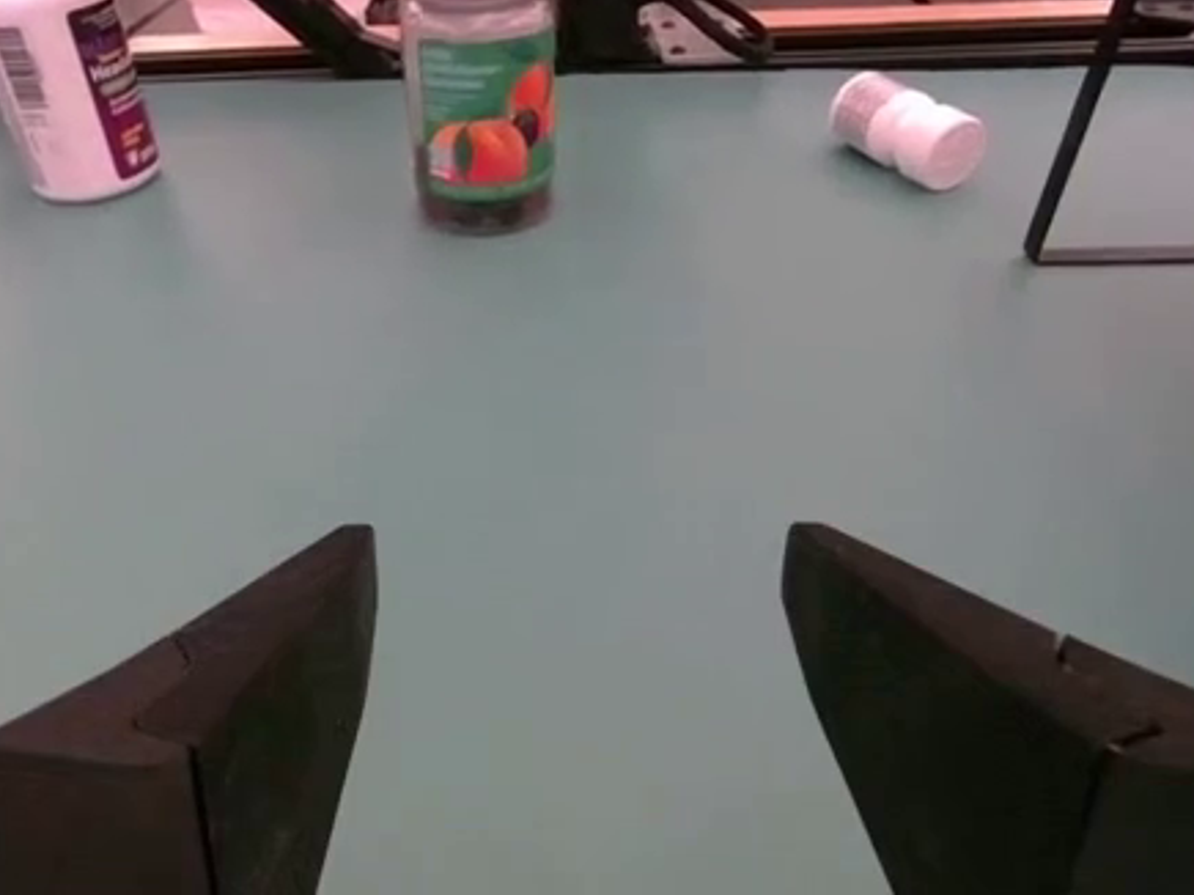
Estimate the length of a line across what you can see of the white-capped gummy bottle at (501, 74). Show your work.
Real span ~ 5.9 cm
Endpoints: (404, 74), (555, 74)
Apparent span = 555 - 404 = 151 px
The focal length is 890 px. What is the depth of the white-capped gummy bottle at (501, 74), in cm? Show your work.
Depth = focal length * real span / apparent span = 890 * 5.9 / 151 = 34.8 cm
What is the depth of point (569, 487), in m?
0.261
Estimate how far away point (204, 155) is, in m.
0.468
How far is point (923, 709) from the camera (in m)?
0.077
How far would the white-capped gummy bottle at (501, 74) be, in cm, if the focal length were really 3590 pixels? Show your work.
Depth = focal length * real span / apparent span = 3590 * 5.9 / 151 = 140.3 cm
